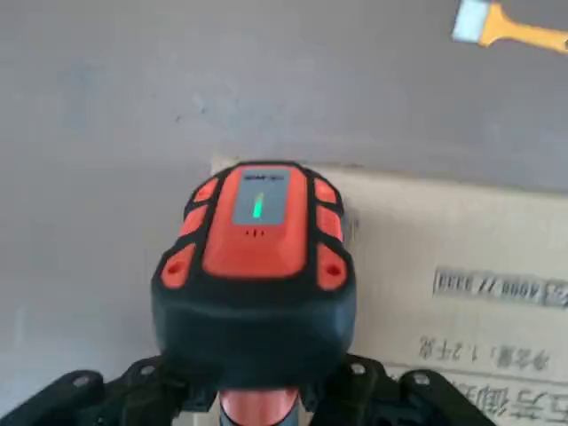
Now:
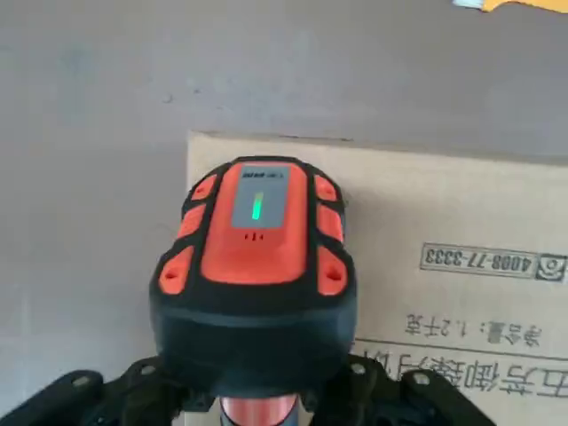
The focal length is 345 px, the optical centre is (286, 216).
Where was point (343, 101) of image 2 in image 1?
[346, 126]
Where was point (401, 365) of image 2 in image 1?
hidden
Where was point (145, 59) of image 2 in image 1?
[152, 78]
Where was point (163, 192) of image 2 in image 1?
[165, 210]
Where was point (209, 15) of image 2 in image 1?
[218, 39]
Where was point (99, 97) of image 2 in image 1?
[105, 114]
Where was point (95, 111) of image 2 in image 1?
[100, 127]
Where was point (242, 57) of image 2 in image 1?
[250, 80]
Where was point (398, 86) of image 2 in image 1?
[401, 114]
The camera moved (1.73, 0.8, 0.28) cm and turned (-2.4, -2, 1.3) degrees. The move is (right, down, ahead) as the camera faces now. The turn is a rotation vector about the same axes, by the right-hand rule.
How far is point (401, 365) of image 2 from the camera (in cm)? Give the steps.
In image 1: hidden, so can't triangulate
Depth by eye ≈ 20.4 cm
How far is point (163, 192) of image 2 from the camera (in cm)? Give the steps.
In image 1: (165, 210)
Lens distortion: small
Without the rotation = (165, 210) rotated by (2.4, 2, -1.3) degrees = (178, 198)
Parallax in x = 178 − 163 = 15 px
Pixels from centre = 178 − 286 = -108 px
Depth = (focal length × move right − pixels from centre × move ahead) / parallax = (345 × 1.73 − (-108) × 0.28) / 15 = (596.85 − (-30.24)) / 15 = 627.09 / 15 = 41.8 cm
